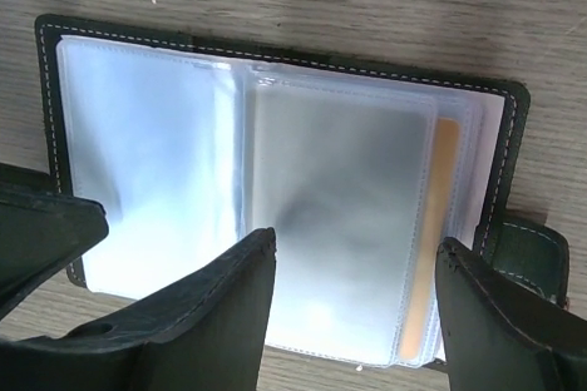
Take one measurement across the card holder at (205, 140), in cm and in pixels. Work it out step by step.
Real size ≈ 15.6 cm
Edge pixels: (50, 164), (497, 232)
Size in pixels = sqrt((497 - 50)^2 + (232 - 164)^2) = 452 px
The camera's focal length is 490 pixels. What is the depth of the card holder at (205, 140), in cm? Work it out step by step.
Depth = focal length * real size / size in pixels = 490 * 15.6 / 452 = 16.9 cm
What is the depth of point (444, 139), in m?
0.139
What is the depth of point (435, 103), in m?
0.137
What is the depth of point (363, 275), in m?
0.158
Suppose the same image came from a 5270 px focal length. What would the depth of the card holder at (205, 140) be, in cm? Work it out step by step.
Depth = focal length * real size / size in pixels = 5270 * 15.6 / 452 = 181.9 cm
